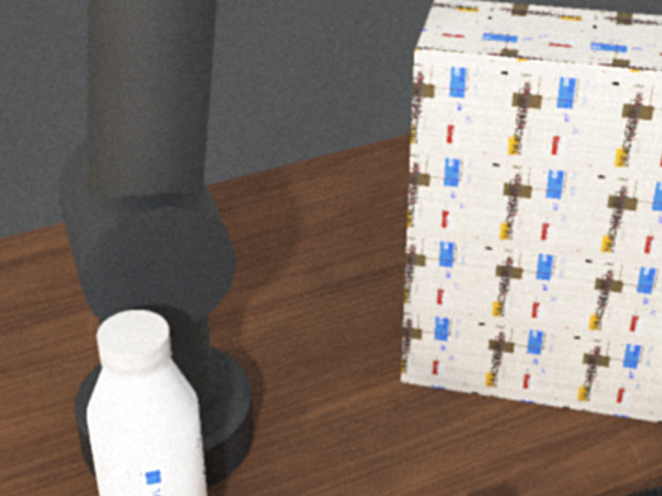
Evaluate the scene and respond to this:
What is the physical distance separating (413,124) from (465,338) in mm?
135

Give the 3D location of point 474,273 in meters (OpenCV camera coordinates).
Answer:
(0.075, 0.013, 0.631)

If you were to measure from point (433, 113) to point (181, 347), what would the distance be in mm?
167

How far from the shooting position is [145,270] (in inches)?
21.04

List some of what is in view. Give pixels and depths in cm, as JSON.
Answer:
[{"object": "bottle", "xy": [148, 456], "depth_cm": 51.1}]

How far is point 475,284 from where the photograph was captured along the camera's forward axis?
2.081 feet

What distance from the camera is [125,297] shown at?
1.770 feet

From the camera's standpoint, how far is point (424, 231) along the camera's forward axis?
622 millimetres

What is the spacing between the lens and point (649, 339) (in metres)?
0.630

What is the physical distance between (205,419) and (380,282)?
7.50 inches

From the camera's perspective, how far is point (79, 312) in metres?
0.739

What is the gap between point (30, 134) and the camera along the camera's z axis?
8.525ft

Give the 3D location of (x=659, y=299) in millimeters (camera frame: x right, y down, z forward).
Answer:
(167, 26, 614)

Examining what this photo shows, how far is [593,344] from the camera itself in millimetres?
640
